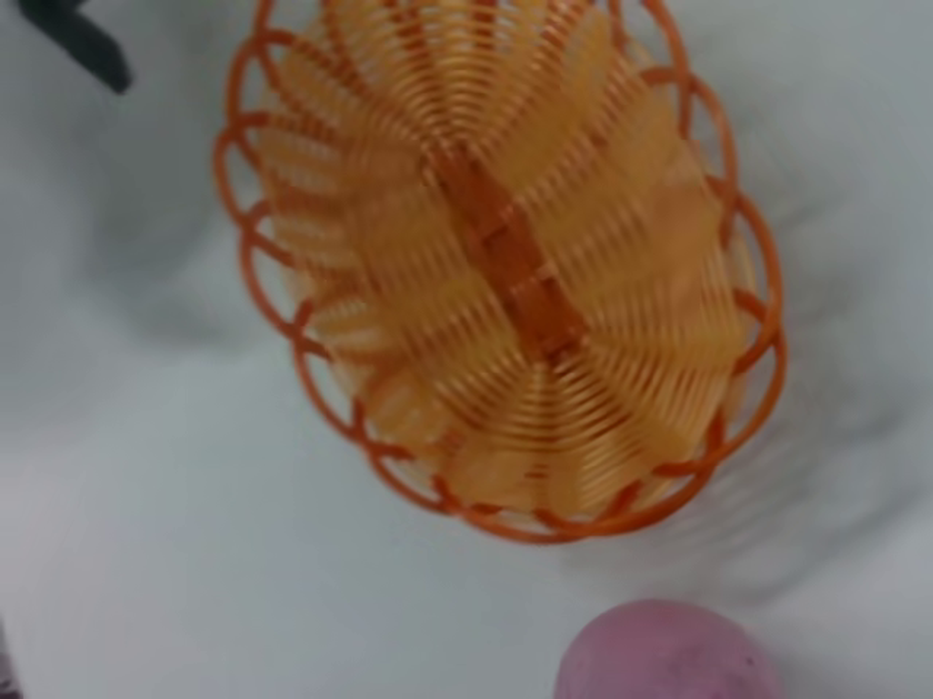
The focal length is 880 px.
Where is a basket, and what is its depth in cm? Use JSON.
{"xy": [522, 277], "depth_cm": 24.7}
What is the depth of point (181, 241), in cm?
28.9
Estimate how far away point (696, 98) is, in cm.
25.6
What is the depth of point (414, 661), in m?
0.238
